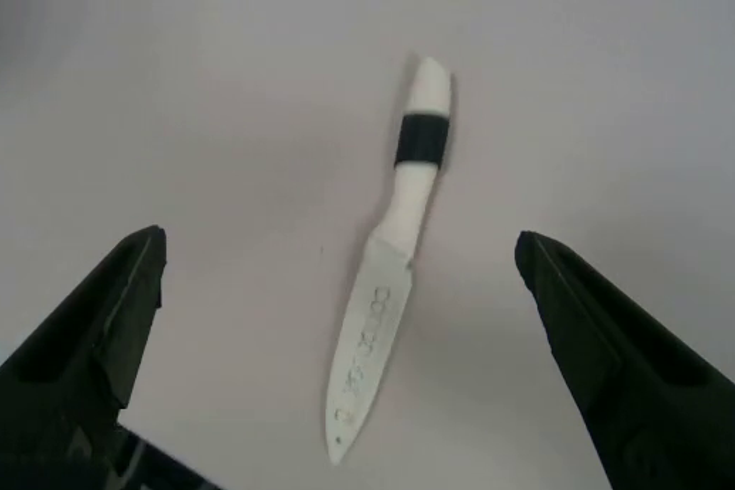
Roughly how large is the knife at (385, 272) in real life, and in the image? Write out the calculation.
Real size ≈ 19.3 cm
Edges: (330, 459), (445, 70)
Apparent size = sqrt((445 - 330)^2 + (459 - 70)^2) = 406 px
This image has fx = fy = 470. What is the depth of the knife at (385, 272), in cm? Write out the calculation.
Depth = focal length * real size / apparent size = 470 * 19.3 / 406 = 22.3 cm
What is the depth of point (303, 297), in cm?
22.8
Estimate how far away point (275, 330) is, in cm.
22.9
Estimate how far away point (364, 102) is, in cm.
22.7
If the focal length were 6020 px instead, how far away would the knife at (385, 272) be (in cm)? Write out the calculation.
Depth = focal length * real size / apparent size = 6020 * 19.3 / 406 = 286.2 cm
